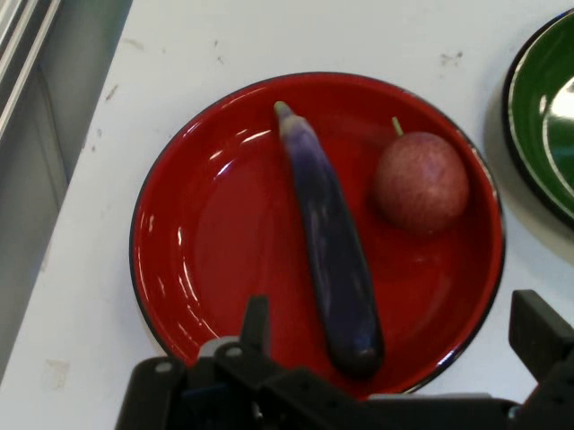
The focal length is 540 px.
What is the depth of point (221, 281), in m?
0.380
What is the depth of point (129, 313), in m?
0.384
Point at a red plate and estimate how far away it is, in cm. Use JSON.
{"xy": [218, 239], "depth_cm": 39.4}
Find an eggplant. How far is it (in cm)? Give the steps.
Position in the image: (337, 262)
Opposite edges: (307, 122), (362, 377)
Size in pixels = √((362 − 307)² + (377 − 122)²) = 261 px
Physical size ≈ 17.8 cm
Depth = focal length × physical size ÷ size in pixels = 540 × 17.8 ÷ 261 = 36.8 cm
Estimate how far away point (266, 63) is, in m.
0.462
